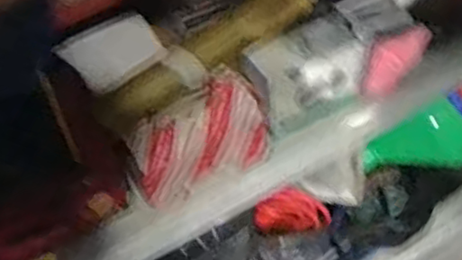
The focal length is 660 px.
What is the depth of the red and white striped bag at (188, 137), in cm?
68.4
